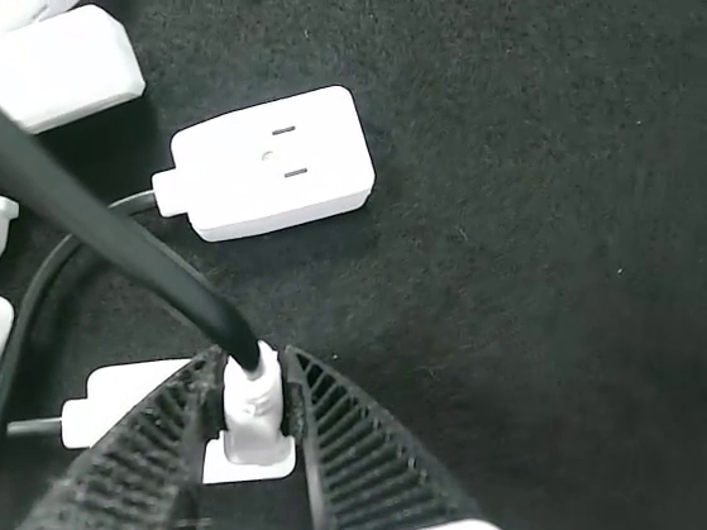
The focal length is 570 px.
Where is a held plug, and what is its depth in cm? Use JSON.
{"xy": [248, 424], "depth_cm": 12.0}
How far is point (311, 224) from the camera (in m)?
0.16
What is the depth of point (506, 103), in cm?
16.8
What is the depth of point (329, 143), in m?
0.15
